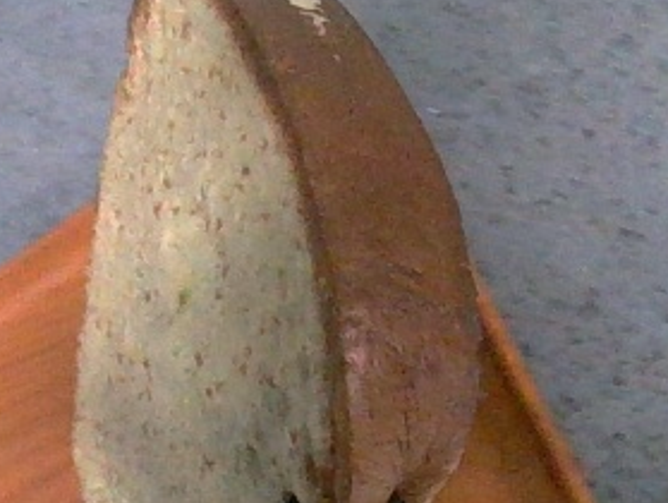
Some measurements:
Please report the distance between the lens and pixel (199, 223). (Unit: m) Looks like 0.126 m.
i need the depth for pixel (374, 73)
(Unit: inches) It's about 4.4 in away.
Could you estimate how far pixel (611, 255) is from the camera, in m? Close to 0.221 m.
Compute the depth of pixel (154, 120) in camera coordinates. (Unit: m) Looks like 0.147 m.
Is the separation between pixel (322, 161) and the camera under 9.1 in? Yes
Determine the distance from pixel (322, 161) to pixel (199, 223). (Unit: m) 0.033 m or so.
